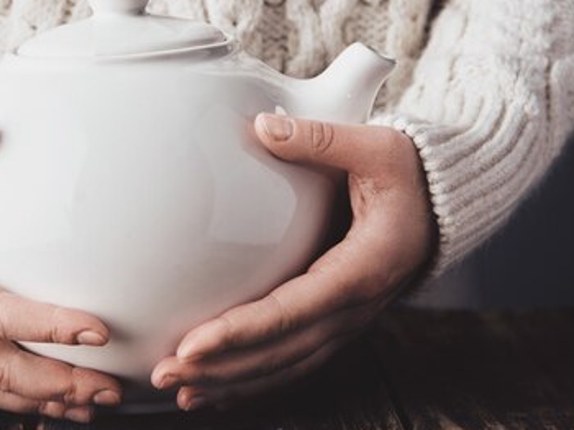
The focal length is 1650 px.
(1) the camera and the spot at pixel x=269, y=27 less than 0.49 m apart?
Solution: no
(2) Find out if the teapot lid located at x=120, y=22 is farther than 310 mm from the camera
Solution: yes
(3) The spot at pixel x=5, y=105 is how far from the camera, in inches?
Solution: 28.2 in or so.
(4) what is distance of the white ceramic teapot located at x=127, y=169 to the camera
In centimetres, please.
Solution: Its depth is about 68.9 cm.
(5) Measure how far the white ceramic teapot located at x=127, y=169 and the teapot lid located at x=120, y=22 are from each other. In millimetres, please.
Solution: 81 mm
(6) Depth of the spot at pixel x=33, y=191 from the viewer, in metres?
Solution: Its depth is about 0.696 m.
